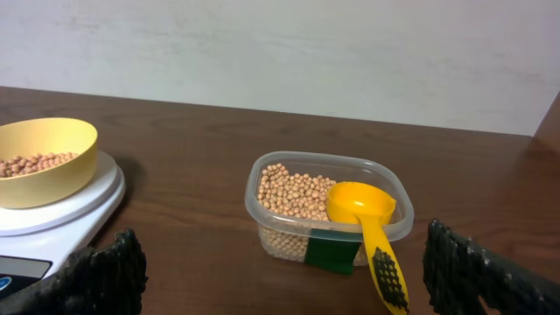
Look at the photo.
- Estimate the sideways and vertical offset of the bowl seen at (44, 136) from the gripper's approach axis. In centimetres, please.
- 27.3 cm left, then 4.3 cm down
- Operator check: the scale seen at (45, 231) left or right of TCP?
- left
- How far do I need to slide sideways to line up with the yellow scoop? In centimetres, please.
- 8.5 cm right
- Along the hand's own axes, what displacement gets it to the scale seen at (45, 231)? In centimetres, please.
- 22.4 cm left, then 10.7 cm down, then 14.3 cm forward
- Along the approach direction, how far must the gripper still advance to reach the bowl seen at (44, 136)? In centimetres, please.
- 23.3 cm
